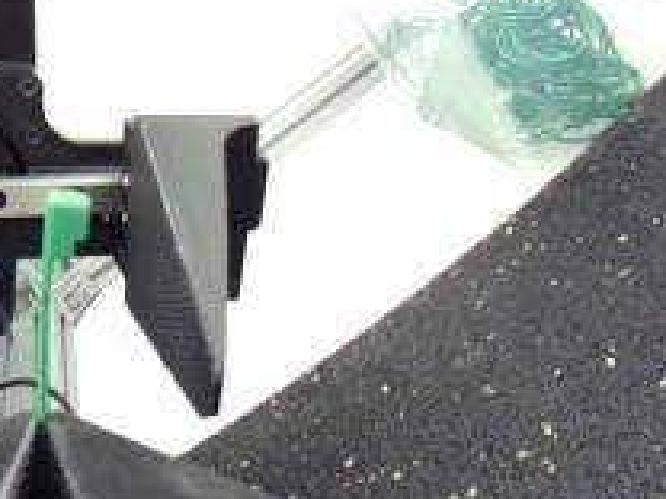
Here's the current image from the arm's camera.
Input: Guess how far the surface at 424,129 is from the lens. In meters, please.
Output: ~0.685 m
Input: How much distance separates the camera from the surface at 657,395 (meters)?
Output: ~0.344 m
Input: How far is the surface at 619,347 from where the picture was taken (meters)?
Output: ~0.380 m
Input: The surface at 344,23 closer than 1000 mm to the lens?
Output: yes
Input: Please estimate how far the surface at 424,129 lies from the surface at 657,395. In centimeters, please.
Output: ~39.4 cm
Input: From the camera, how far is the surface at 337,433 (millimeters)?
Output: ~440 mm
